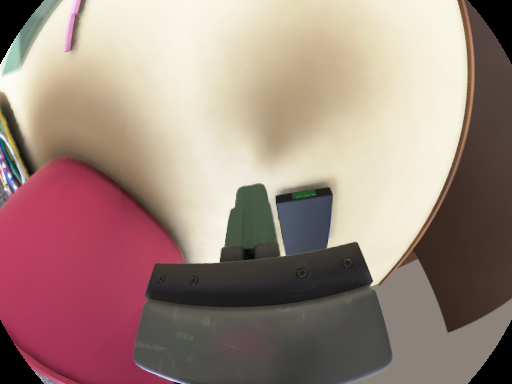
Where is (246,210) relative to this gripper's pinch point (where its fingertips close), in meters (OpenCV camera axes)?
(-0.005, 0.001, -0.031)

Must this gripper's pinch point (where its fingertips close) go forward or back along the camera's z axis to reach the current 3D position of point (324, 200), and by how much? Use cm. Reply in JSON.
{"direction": "forward", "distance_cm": 3.5}

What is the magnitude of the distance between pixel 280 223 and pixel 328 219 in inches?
2.19

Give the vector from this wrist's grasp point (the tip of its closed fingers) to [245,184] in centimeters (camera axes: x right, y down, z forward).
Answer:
(-1.0, -1.7, 4.3)

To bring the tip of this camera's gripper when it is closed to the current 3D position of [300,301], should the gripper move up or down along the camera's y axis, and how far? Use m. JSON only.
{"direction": "down", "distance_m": 0.028}

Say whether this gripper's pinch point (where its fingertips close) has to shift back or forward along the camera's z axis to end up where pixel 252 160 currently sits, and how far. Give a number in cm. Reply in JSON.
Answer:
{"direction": "forward", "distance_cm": 2.6}

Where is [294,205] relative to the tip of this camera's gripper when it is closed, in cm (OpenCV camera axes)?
(3.9, 0.4, 4.1)

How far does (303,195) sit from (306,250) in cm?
9.5

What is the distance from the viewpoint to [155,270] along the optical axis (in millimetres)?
67

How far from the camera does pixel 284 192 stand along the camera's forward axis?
0.593 feet

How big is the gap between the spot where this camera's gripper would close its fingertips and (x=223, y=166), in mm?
54

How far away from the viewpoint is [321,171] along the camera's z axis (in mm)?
165

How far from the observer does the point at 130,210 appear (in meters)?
0.163

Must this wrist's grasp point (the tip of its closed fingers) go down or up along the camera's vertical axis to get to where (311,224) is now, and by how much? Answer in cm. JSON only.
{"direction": "down", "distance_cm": 2.8}

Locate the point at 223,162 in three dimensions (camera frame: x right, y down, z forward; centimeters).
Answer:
(-3.0, -2.8, 15.8)

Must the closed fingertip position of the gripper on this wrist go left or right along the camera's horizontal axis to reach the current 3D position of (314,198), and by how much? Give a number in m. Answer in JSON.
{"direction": "right", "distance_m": 0.059}

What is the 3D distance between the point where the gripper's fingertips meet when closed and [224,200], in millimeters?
65

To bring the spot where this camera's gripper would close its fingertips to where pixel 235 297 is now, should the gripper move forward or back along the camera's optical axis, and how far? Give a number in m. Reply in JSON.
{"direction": "back", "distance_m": 0.077}

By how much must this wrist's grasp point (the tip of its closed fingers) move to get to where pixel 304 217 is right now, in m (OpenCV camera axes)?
(0.053, 0.019, 0.051)

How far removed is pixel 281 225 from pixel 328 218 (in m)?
0.055
